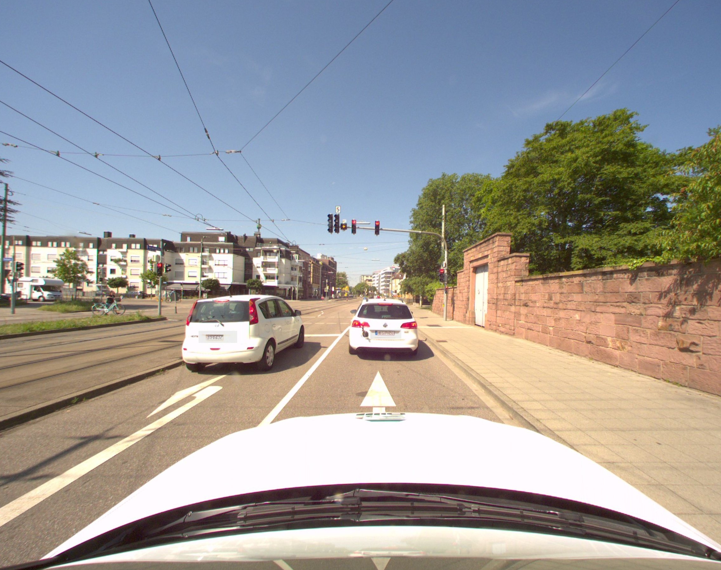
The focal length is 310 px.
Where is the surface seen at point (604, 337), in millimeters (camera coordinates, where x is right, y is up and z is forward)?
(5046, -1086, 6057)

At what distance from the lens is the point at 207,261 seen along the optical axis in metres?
71.2

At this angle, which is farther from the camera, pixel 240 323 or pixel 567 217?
pixel 567 217

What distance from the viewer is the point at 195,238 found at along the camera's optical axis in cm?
7455

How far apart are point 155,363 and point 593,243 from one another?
1766 cm

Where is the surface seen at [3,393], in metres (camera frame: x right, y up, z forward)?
(-5.22, -1.58, 4.72)

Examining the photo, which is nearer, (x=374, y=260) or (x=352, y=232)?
(x=352, y=232)

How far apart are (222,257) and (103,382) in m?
71.5

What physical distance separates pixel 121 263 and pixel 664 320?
84294mm

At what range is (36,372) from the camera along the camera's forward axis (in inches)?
239

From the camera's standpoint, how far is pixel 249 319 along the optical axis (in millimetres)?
6163

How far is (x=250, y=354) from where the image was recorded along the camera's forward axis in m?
5.89

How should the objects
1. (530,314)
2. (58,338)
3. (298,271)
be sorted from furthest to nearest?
1. (298,271)
2. (58,338)
3. (530,314)

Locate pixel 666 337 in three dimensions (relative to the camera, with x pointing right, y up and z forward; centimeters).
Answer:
(490, -82, 464)

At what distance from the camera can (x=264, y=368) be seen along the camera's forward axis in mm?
6180

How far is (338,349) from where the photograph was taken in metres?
8.51

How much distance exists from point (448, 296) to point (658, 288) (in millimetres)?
15597

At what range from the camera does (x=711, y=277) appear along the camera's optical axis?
13.4 feet

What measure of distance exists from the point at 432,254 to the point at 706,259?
24435 millimetres

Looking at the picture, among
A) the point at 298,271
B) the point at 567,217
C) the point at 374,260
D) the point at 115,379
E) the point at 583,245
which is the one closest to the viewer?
the point at 115,379

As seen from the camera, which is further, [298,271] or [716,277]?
[298,271]

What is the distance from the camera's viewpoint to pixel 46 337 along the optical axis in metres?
10.3

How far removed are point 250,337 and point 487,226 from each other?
660 inches
